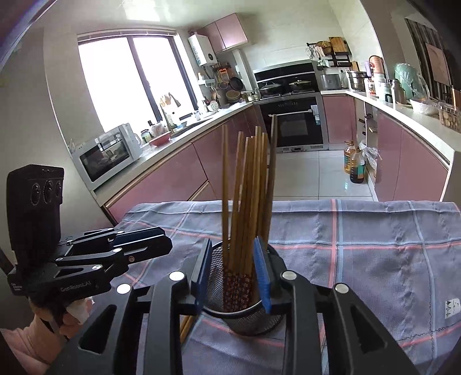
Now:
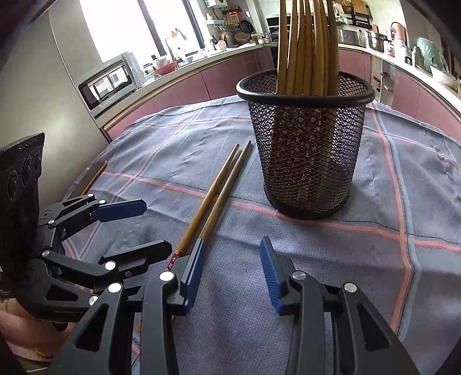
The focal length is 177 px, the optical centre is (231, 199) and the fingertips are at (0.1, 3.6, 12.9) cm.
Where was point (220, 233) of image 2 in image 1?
[194, 338]
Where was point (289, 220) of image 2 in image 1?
[237, 335]
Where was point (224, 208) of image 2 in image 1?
[194, 325]
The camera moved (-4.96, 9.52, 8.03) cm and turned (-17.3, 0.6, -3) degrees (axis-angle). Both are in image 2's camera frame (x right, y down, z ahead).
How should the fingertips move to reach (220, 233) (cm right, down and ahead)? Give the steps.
Match in image 1: (194, 338)
Lens distortion: too large to triangulate
Depth ~ 14.7 cm
Right of the camera = (x - centre x) * depth / focal length = (220 - 231) * 14.7 / 177 = -0.9 cm
Down from the camera = (y - centre y) * depth / focal length = (233 - 199) * 14.7 / 177 = 2.8 cm
Offset = (right, down, depth) - fingertips = (-0.9, 2.8, 14.7) - (0.1, 3.6, 12.9) = (-1.0, -0.8, 1.8) cm
Between the fingers? no
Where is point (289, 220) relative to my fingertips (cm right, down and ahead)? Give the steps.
Match in image 1: (237, 335)
Lens distortion: large, but it mostly cancels out here
With the camera's turn undone = (237, 335) rotated by (17.3, -0.6, 3) degrees = (230, 264)
Parallax in x = 230 - 289 = -59 px
Pixels from centre = 230 - 231 = -1 px
Depth = (focal length * move right - pixels from centre * move ahead) / parallax = (177 * (-4.96) - (-1) * 8.03) / (-59) = (-877.92 - (-8.03)) / (-59) = -869.89 / (-59) = 14.7 cm
Right of the camera ~ 5.0 cm
Down from the camera ~ 1.8 cm
Offset = (right, down, depth) - fingertips = (5.0, 1.8, 14.7) - (0.1, 3.6, 12.9) = (4.9, -1.8, 1.8) cm
Between the fingers? no
